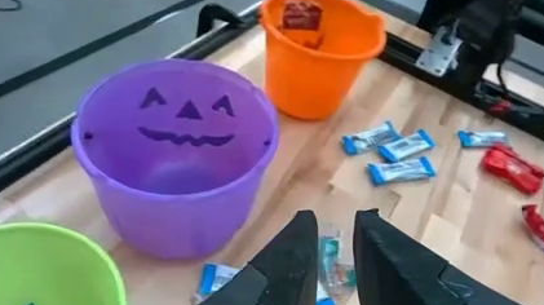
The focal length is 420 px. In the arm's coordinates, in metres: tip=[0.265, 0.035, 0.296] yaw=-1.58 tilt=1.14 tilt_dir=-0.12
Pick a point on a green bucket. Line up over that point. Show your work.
Green bucket: at (8, 266)
Going straight down, the gripper lands: below the picture
Gap right in the picture: about -0.175 m
Gap up in the picture: about 0.092 m
Picture right, in the arm's axes = (cos(yaw), sin(yaw)) = (cos(-1.58), sin(-1.58)) = (-0.009, -1.000)
Picture up, in the arm's axes = (-sin(yaw), cos(yaw)) = (1.000, -0.009)
Move = gap right * picture right + gap up * picture up = -0.175 * (-0.009, -1.000) + 0.092 * (1.000, -0.009) = (0.094, 0.174) m
Goal = tip + move = (0.265, 0.035) + (0.094, 0.174) = (0.359, 0.209) m
Length of the move = sqrt(0.094^2 + 0.174^2) = 0.198 m
Lined up before moving (within 0.02 m)? 0.198 >= 0.02, so no
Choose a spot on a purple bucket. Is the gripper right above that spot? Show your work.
Purple bucket: at (175, 126)
Going straight down, the gripper lands: below the picture
Gap right in the picture: about -0.093 m
Gap up in the picture: about 0.290 m
Picture right, in the arm's axes = (cos(yaw), sin(yaw)) = (cos(-1.58), sin(-1.58)) = (-0.009, -1.000)
Picture up, in the arm's axes = (-sin(yaw), cos(yaw)) = (1.000, -0.009)
Move = gap right * picture right + gap up * picture up = -0.093 * (-0.009, -1.000) + 0.290 * (1.000, -0.009) = (0.291, 0.090) m
Goal = tip + move = (0.265, 0.035) + (0.291, 0.090) = (0.556, 0.125) m
Length of the move = sqrt(0.291^2 + 0.090^2) = 0.305 m
Lined up (within 0.02 m)? 0.305 >= 0.02, so no
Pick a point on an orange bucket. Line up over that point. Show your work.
Orange bucket: at (310, 74)
Going straight down, the gripper lands: below the picture
Gap right in the picture: about 0.055 m
Gap up in the picture: about 0.378 m
Picture right, in the arm's axes = (cos(yaw), sin(yaw)) = (cos(-1.58), sin(-1.58)) = (-0.009, -1.000)
Picture up, in the arm's axes = (-sin(yaw), cos(yaw)) = (1.000, -0.009)
Move = gap right * picture right + gap up * picture up = 0.055 * (-0.009, -1.000) + 0.378 * (1.000, -0.009) = (0.378, -0.058) m
Goal = tip + move = (0.265, 0.035) + (0.378, -0.058) = (0.643, -0.023) m
Length of the move = sqrt(0.378^2 + (-0.058)^2) = 0.382 m
Lined up before moving (within 0.02 m)? 0.382 >= 0.02, so no
